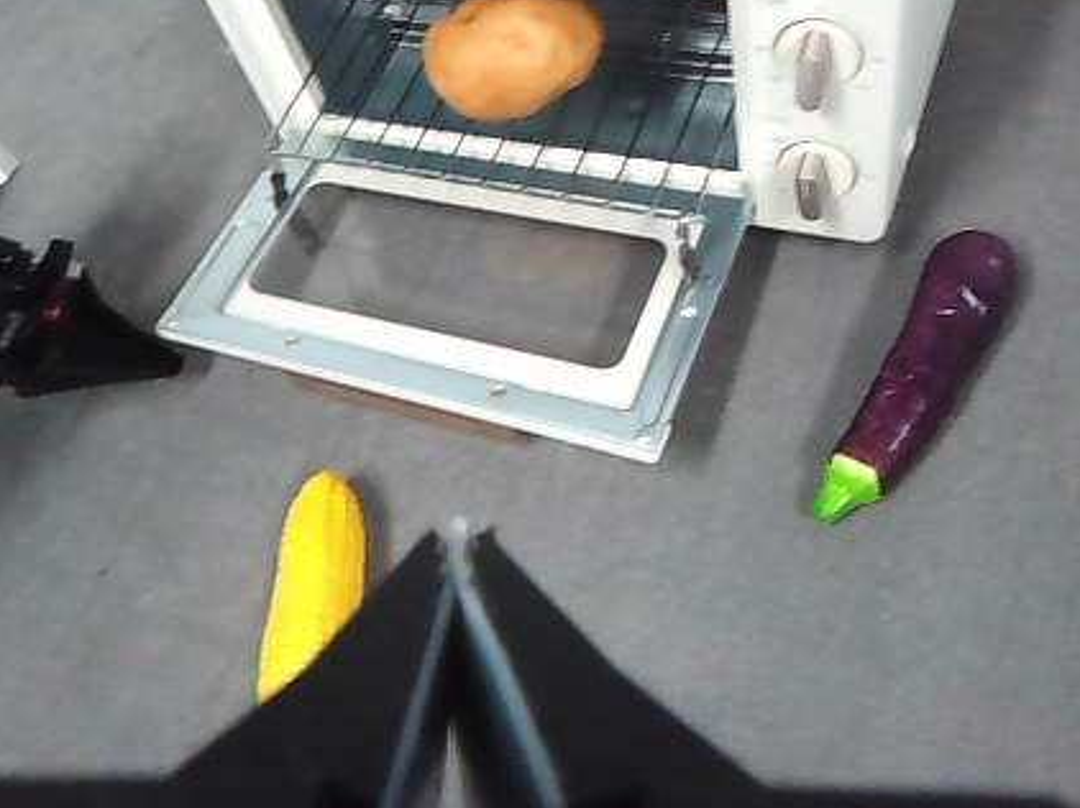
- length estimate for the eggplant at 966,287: 15.2 cm.
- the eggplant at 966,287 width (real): 3.5 cm.
